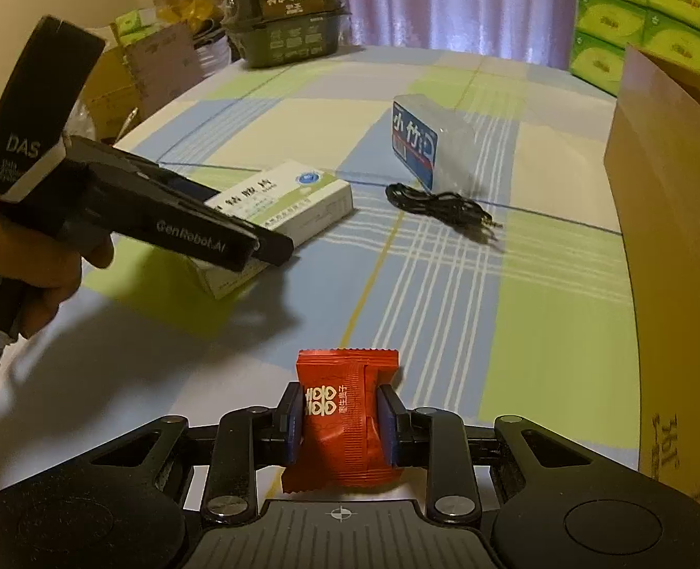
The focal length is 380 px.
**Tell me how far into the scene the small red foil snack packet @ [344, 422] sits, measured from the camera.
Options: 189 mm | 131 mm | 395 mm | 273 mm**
131 mm

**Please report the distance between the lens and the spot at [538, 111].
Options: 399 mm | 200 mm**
399 mm

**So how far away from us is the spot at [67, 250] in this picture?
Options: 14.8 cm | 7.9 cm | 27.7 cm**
14.8 cm

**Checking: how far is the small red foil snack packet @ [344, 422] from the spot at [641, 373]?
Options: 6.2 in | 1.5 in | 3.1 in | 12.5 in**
6.2 in

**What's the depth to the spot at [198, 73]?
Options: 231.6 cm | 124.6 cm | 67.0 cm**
124.6 cm

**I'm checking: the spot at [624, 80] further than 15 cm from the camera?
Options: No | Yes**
Yes

